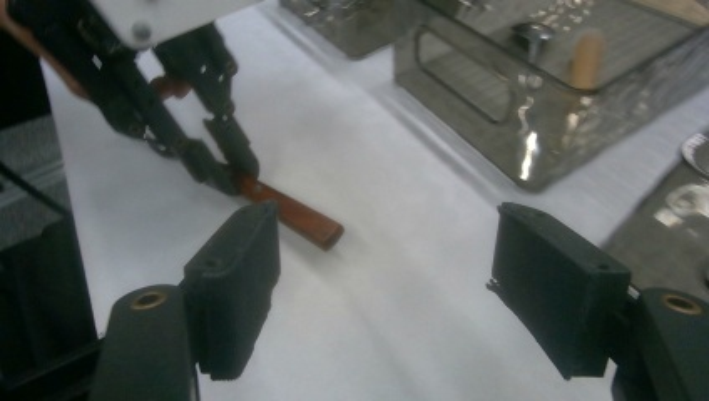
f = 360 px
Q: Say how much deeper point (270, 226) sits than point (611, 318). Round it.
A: 2 centimeters
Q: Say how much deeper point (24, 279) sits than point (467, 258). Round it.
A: 9 centimeters
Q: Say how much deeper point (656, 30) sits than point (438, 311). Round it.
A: 13 centimeters
